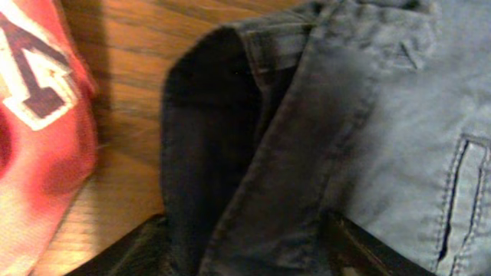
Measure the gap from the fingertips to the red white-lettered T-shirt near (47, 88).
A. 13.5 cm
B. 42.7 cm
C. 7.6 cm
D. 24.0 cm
C.
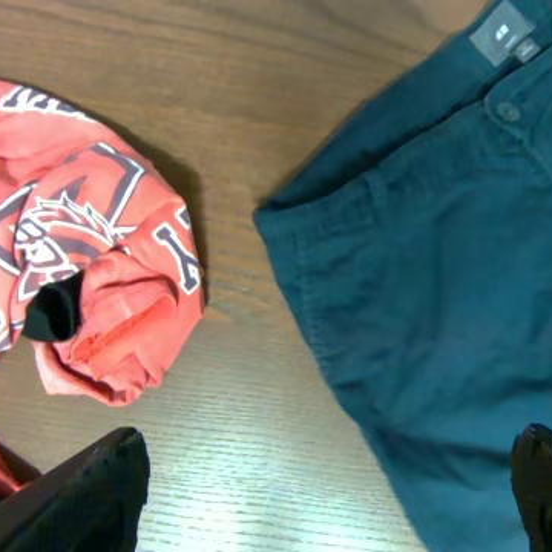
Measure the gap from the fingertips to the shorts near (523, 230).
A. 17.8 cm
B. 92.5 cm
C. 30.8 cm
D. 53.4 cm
C.
